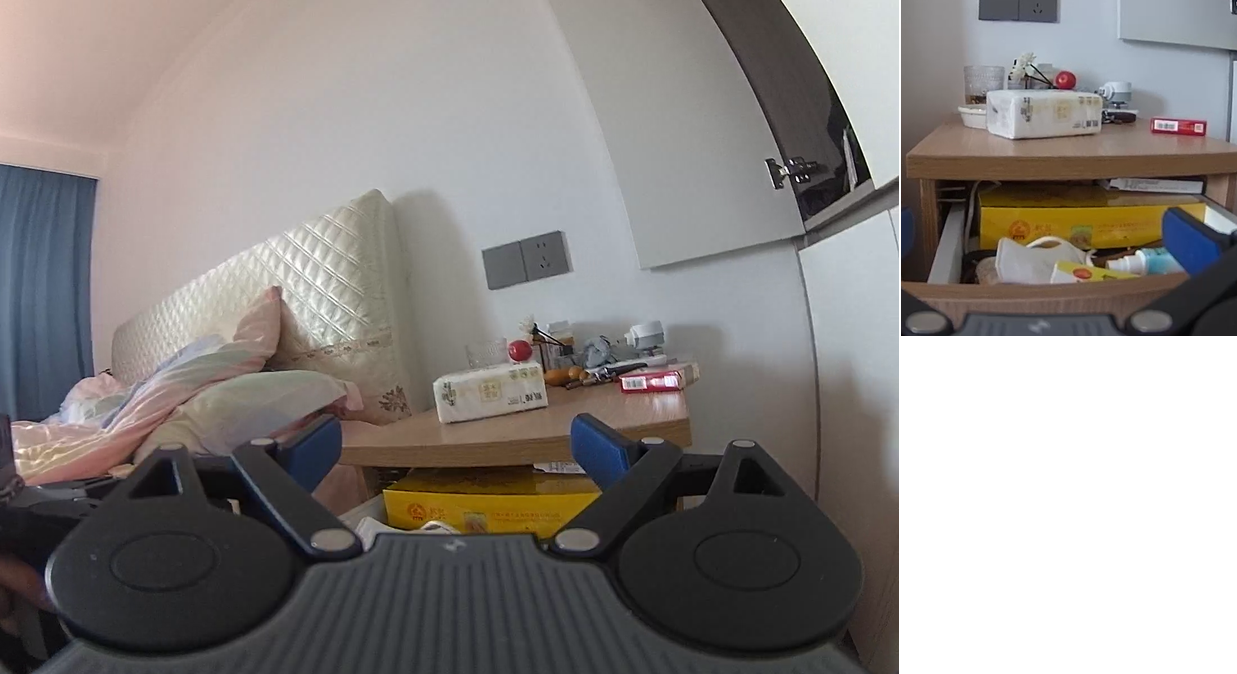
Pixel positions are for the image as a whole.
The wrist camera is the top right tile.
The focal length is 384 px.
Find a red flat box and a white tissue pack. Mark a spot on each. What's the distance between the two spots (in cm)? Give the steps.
Red flat box: pixel (1178, 125), depth ~ 54.2 cm
White tissue pack: pixel (1045, 114), depth ~ 47.7 cm
Difference across the image ~ 19.7 cm
Depth difference = 54.2 - 47.7 = 6.5 cm
Total distance = sqrt(difference across the image**2 + depth difference**2) = sqrt(19.7**2 + 6.5**2) = 20.7 cm
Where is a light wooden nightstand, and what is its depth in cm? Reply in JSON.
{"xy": [1076, 154], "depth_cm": 39.3}
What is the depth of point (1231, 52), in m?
0.900
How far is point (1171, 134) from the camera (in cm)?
54.7
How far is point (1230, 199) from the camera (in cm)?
43.2
